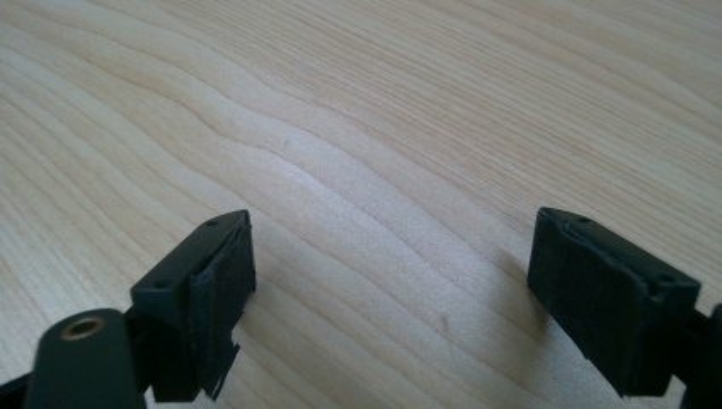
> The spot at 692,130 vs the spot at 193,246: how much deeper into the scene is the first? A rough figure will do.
60 mm.
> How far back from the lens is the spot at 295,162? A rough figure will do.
123 mm.
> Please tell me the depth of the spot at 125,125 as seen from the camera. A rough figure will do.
130 mm.
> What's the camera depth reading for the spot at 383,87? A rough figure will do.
140 mm.
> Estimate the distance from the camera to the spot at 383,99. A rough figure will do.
137 mm.
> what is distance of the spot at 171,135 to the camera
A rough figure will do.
128 mm.
